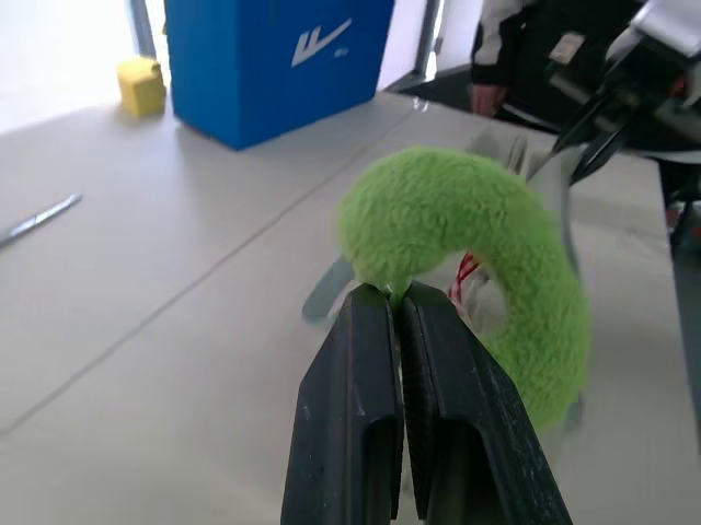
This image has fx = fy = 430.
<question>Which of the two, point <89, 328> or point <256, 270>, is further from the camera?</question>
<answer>point <256, 270></answer>
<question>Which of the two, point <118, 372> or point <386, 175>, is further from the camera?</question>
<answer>point <118, 372></answer>
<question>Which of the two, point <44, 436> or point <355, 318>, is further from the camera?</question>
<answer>point <44, 436></answer>
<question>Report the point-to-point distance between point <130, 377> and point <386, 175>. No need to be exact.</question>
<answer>around 26 cm</answer>
